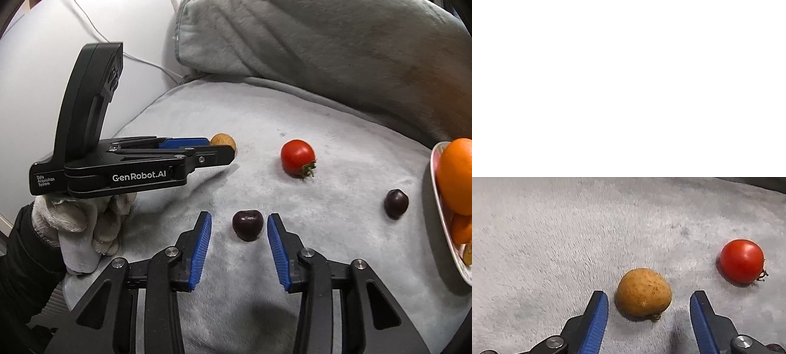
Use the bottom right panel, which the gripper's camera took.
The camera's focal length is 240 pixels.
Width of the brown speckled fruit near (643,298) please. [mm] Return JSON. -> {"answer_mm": 29}
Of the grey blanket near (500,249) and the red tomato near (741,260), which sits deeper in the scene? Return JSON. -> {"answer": "red tomato"}
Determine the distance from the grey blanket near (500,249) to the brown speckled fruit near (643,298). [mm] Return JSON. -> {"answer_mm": 92}
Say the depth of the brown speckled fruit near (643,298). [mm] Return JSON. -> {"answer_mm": 116}
